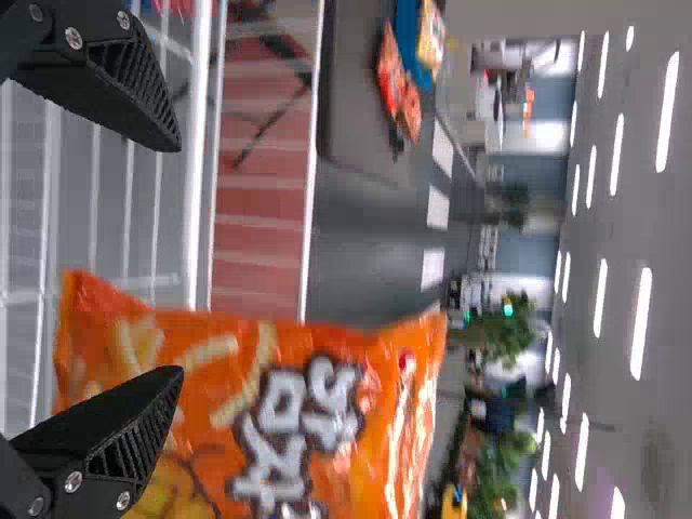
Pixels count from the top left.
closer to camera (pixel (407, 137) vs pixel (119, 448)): Pixel (119, 448).
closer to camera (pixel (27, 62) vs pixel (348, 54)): Pixel (27, 62).
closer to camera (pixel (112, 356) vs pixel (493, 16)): Pixel (112, 356).
